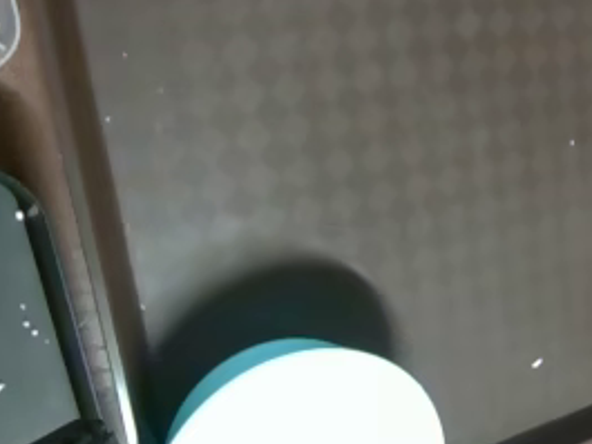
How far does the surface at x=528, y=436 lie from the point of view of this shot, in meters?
0.384 meters.

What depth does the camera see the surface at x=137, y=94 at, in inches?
11.7 inches.

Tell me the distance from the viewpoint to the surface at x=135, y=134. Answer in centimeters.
30.0 centimeters.

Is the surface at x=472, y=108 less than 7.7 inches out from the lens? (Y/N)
N.

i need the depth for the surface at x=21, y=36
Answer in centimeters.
27.9 centimeters.

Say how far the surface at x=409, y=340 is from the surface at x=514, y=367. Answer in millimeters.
66 millimeters.

